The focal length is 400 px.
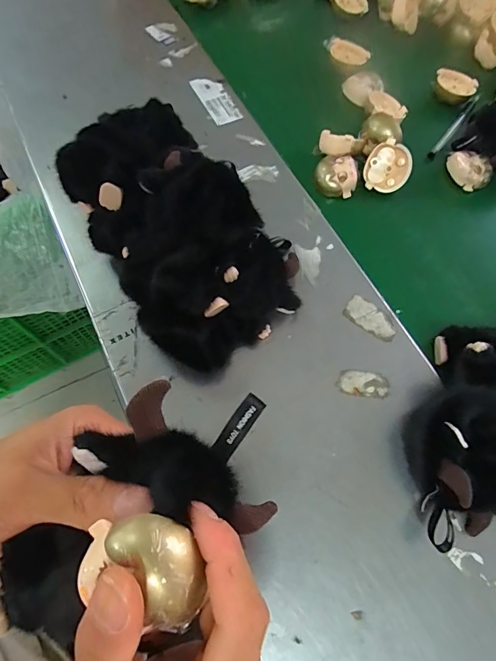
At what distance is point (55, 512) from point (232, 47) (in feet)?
2.234

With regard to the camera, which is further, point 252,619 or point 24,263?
point 24,263

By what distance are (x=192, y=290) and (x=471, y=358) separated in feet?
0.683

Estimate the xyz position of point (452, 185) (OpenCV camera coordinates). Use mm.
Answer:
(230, -163, 452)

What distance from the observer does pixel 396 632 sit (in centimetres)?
26.4

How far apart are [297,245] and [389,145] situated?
15.9 cm

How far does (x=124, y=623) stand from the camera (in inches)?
5.17

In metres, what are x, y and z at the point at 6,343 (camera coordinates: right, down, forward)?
(-0.514, 0.027, 0.855)

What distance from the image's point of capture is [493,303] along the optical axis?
1.283 ft

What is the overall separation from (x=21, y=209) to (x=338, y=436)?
0.561 meters

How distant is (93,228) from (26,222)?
0.326 metres

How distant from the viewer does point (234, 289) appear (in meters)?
0.321

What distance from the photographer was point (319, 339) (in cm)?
34.4

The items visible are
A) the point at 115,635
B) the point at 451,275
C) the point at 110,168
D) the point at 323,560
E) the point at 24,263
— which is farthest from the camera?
the point at 24,263

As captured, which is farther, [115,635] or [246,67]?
[246,67]

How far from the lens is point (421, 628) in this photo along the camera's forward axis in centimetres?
26.5

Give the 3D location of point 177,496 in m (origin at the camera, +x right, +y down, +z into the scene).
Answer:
(-0.030, 0.070, 0.169)

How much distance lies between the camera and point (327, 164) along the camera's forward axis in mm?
434

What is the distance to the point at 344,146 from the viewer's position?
430 mm

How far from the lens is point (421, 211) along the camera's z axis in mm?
431

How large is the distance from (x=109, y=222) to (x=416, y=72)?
46.5 centimetres

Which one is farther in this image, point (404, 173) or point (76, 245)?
point (76, 245)

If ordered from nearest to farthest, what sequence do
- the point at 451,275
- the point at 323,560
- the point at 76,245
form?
the point at 323,560 < the point at 451,275 < the point at 76,245
